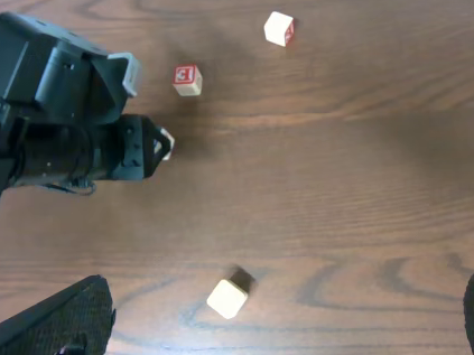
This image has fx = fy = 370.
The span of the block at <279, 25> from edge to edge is 4 cm.
